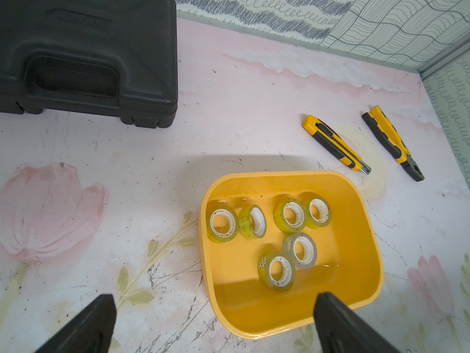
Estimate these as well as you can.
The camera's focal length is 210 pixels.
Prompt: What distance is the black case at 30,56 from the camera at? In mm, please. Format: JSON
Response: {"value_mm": 228}

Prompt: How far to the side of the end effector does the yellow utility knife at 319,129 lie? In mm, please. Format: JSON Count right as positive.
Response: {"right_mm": 190}

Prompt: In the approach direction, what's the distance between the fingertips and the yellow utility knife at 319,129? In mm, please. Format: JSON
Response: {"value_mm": 327}

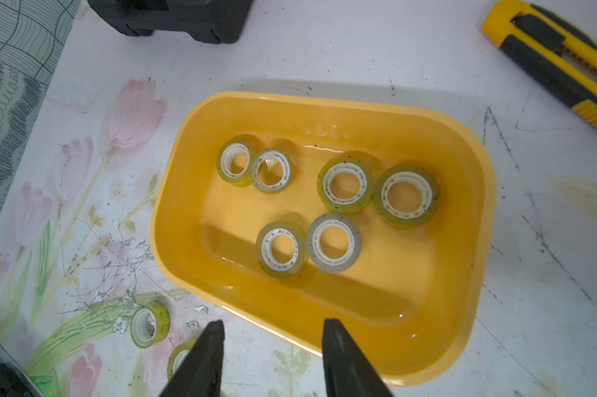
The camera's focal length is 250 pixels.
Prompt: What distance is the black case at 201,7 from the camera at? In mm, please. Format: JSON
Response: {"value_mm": 277}

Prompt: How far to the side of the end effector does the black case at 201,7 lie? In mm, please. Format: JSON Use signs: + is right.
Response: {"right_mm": -79}

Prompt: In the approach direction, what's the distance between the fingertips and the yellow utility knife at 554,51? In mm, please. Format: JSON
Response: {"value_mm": 150}

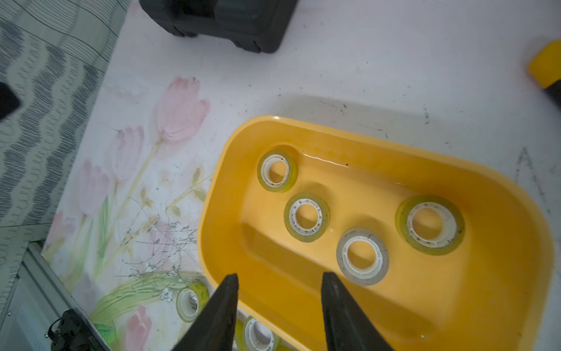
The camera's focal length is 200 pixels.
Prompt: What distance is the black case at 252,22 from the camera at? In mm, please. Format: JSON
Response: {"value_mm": 229}

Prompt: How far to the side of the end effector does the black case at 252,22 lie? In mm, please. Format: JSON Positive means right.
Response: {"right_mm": -31}

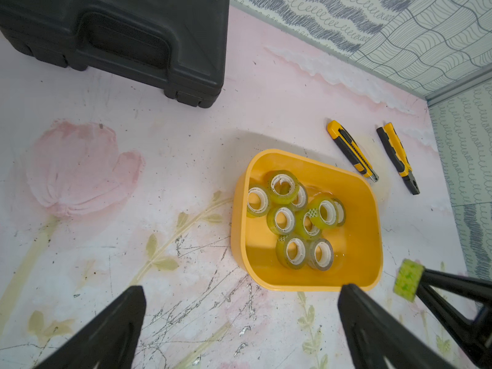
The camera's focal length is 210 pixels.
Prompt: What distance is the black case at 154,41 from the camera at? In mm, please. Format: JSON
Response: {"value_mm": 254}

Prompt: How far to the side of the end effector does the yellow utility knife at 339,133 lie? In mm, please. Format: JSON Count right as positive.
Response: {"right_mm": 195}

